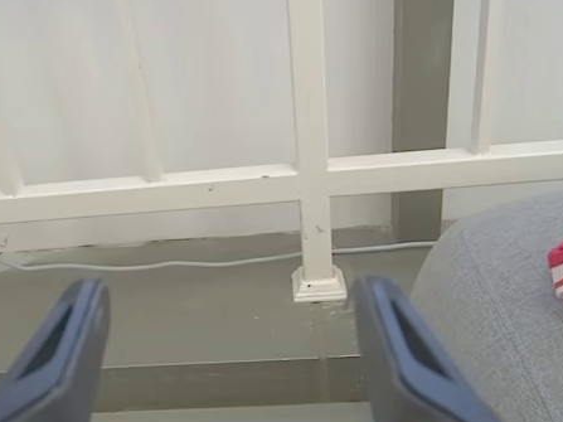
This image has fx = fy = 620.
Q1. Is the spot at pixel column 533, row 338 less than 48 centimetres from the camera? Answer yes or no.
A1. yes

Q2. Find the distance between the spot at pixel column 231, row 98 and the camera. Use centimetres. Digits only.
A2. 101.4

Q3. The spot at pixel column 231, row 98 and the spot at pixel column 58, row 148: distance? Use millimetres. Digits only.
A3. 311

